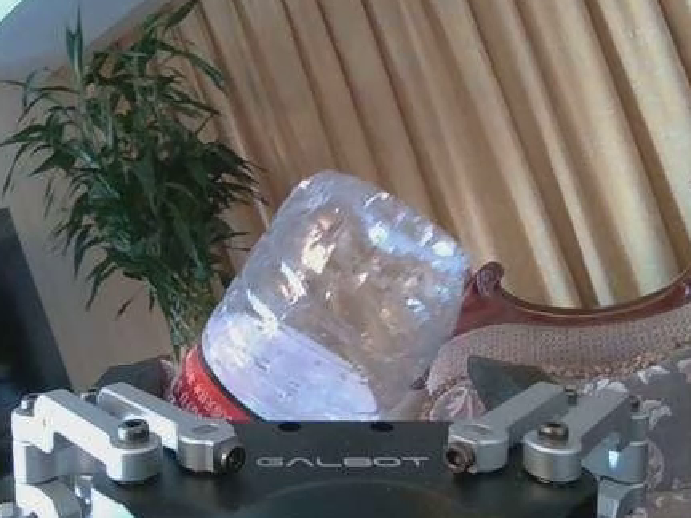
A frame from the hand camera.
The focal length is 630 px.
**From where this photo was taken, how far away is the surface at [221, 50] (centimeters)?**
265.0

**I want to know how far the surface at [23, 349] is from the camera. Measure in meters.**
2.249

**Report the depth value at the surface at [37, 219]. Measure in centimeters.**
264.5

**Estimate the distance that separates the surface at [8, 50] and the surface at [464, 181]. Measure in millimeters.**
1912

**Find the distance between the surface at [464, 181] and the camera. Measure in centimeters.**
228.5

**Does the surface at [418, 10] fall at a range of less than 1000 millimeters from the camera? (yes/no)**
no

